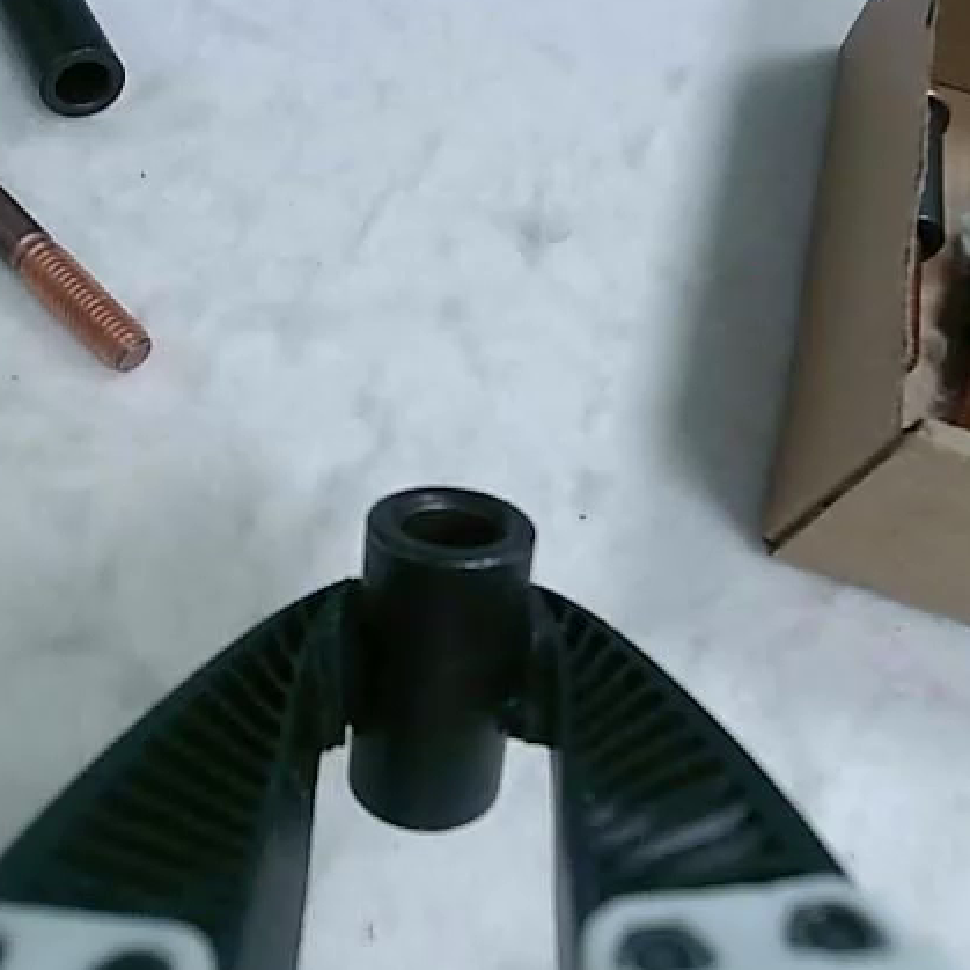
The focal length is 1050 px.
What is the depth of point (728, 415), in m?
0.209
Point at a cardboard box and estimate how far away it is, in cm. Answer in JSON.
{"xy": [860, 350], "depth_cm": 18.4}
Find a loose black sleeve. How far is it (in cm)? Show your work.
Pixel: (52, 26)
Endpoints: (16, 48), (88, 6)
Size in the image = √((88 − 16)² + (48 − 6)²) = 83 px
Physical size ≈ 1.7 cm
Depth = focal length × physical size / size in the image = 1050 × 1.7 / 83 = 21.5 cm
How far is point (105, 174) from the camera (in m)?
0.220
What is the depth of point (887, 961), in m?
0.075
